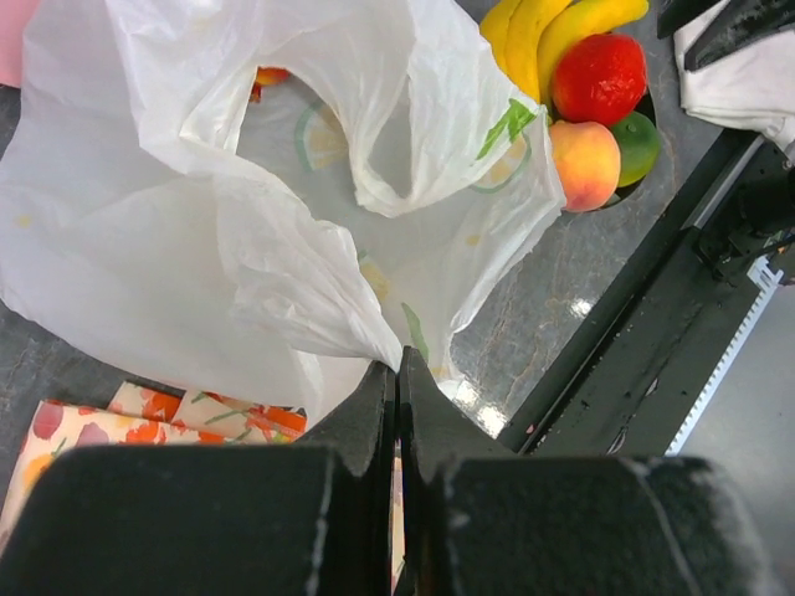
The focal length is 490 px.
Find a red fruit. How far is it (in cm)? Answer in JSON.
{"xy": [600, 75], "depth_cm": 39.1}
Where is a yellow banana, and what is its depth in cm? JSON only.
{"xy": [580, 24], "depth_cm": 42.4}
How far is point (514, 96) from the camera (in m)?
0.308
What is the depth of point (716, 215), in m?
0.547
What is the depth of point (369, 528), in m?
0.051
